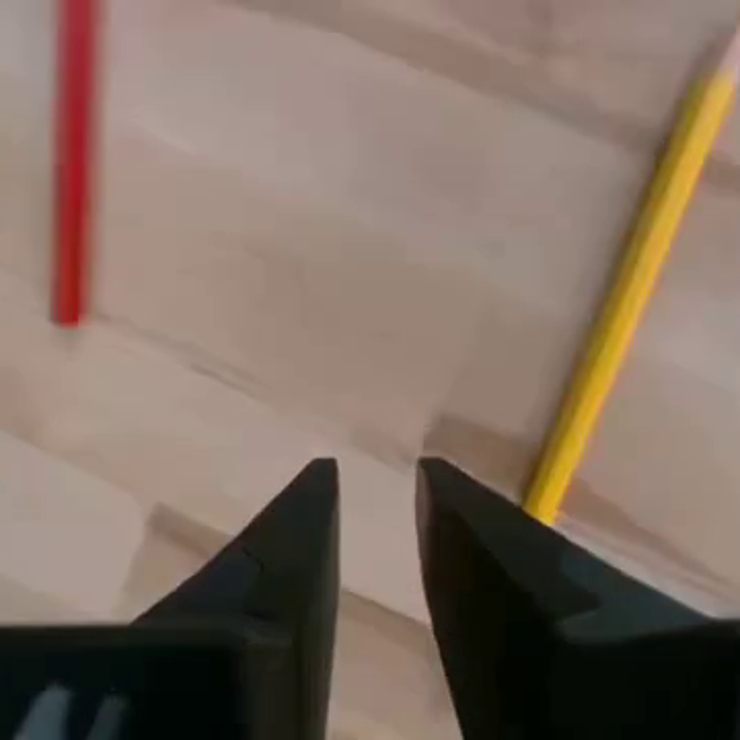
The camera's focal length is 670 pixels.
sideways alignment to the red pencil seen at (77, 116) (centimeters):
6.7 left
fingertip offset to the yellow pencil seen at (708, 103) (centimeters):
6.8 right, 5.9 up, 4.9 forward
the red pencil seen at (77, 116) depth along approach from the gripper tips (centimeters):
6.9
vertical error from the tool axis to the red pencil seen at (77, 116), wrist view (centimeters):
5.7 up
